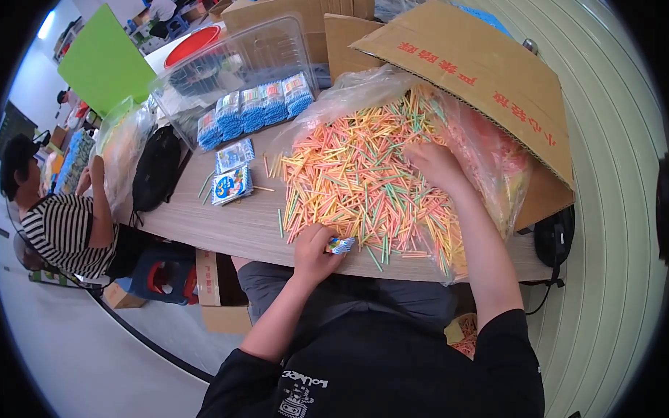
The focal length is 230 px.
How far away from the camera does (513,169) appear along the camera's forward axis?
1.167 feet

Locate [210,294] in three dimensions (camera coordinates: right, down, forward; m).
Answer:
(-0.514, 0.357, 0.783)

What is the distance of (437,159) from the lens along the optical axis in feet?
1.19

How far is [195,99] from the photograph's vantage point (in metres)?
0.54

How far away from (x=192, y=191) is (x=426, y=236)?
62.0 cm

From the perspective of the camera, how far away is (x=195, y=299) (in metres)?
1.00

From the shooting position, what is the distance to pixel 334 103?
392 millimetres

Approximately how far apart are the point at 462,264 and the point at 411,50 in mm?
415

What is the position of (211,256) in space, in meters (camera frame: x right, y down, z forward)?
(-0.513, 0.199, 0.823)

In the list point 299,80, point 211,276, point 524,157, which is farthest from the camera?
point 211,276

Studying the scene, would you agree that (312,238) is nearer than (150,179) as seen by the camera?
Yes

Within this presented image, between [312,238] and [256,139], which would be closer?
[312,238]

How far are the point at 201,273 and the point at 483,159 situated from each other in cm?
104.7

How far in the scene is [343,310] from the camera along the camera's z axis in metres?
0.45

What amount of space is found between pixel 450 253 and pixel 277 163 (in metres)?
0.44

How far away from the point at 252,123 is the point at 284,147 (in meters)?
0.12

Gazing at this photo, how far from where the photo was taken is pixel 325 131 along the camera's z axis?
1.655 ft

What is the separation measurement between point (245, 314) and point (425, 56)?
951mm

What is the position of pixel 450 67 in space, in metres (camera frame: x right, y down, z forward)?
(0.172, -0.209, 0.249)

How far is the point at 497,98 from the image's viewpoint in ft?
0.75

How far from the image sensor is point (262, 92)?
20.22 inches

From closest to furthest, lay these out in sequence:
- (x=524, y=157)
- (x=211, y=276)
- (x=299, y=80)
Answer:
1. (x=524, y=157)
2. (x=299, y=80)
3. (x=211, y=276)
